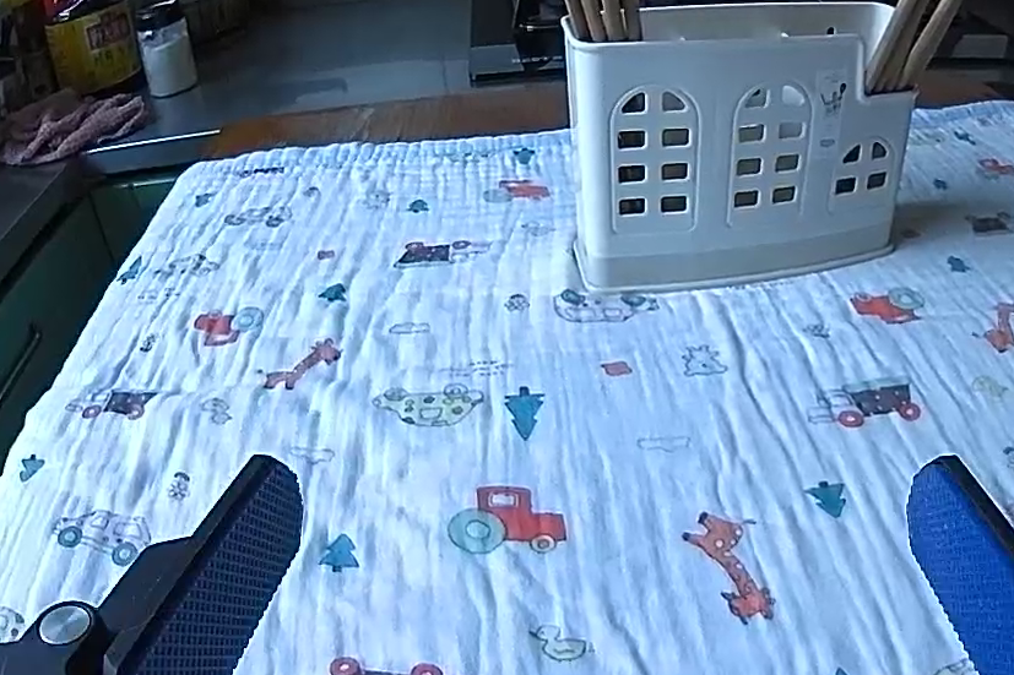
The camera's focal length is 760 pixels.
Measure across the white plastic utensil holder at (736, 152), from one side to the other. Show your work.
Actual size ≈ 15.5 cm
Edges: (735, 6), (750, 279)
Size in pixels = √((750 − 735)² + (279 − 6)²) = 273 px
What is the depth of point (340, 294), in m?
0.419
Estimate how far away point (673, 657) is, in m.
0.233
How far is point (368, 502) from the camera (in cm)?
29.2
